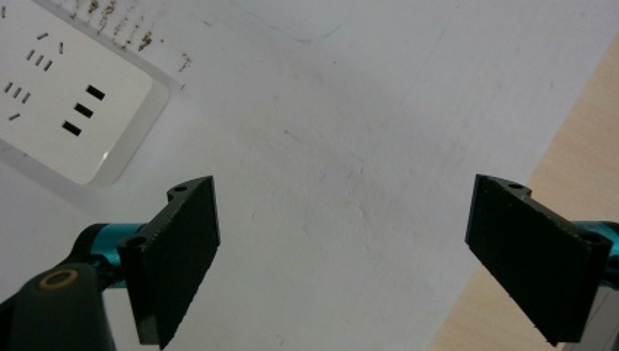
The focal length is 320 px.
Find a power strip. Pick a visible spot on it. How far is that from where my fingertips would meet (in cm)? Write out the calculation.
Where the fingertips would meet: pixel (334, 193), depth: about 11.2 cm
Power strip: pixel (66, 110), depth: about 20.4 cm
Ahead = object depth - fingertip depth = 20.4 - 11.2 = 9.2 cm
Right of the fingertips: about -16.6 cm
Down from the fingertips: about -4.8 cm
Distance = sqrt(ahead^2 + right^2 + down^2) = sqrt(9.2^2 + (-16.6)^2 + (-4.8)^2) = 19.6 cm
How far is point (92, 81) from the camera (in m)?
0.205
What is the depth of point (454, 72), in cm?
25.0
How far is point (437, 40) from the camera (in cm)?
24.9
